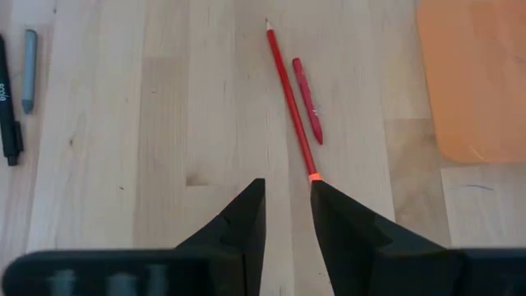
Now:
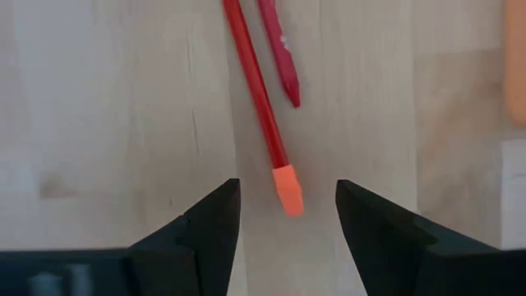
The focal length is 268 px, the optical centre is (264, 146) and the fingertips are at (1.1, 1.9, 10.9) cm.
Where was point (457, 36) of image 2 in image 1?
[405, 111]
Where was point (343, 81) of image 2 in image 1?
[345, 132]
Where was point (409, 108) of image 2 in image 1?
[382, 147]
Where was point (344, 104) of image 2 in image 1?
[346, 143]
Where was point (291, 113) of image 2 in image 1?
[318, 147]
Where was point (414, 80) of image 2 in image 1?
[384, 133]
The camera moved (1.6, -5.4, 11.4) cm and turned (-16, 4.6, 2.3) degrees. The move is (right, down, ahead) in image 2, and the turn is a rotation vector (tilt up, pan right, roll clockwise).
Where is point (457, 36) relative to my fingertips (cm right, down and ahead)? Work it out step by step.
In image 1: (405, 111)
Lens distortion: small
Without the rotation = (405, 111) rotated by (16, -4.6, -2.3) degrees = (386, 27)
Disparity in x = 386 - 457 = -71 px
Pixels from centre = 386 - 264 = 122 px
Depth = (focal length × move right - pixels from centre × move ahead) / disparity = (268 × 1.6 - 122 × 11.4) / (-71) = (428.8 - 1390.8) / (-71) = -962 / (-71) = 13.5 cm
Right of the camera ≈ 9.9 cm
Down from the camera ≈ -5.6 cm
From the fingertips = (right, down, depth) - fingertips = (9.9, -5.6, 13.5) - (1.1, 1.9, 10.9) = (8.8, -7.5, 2.6) cm
Between the fingers? no
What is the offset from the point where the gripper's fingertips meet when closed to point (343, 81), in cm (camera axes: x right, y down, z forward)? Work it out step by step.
In image 1: (345, 132)
Lens distortion: small
Without the rotation = (345, 132) rotated by (16, -4.6, -2.3) degrees = (324, 52)
Disparity in y = 52 - 81 = -29 px
Pixels from centre = 52 - 146 = -94 px
Depth = (focal length × move down - pixels from centre × move ahead) / disparity = (268 × (-5.4) - (-94) × 11.4) / (-29) = (-1447.2 - (-1071.6)) / (-29) = -375.6 / (-29) = 13.0 cm
Right of the camera = (x - centre x) × depth / focal length = (343 - 264) × 13.0 / 268 = 3.8 cm
Down from the camera = (y - centre y) × depth / focal length = (81 - 146) × 13.0 / 268 = -3.2 cm
From the fingertips = (right, down, depth) - fingertips = (3.8, -3.2, 13.0) - (1.1, 1.9, 10.9) = (2.7, -5.1, 2.1) cm
Between the fingers? no
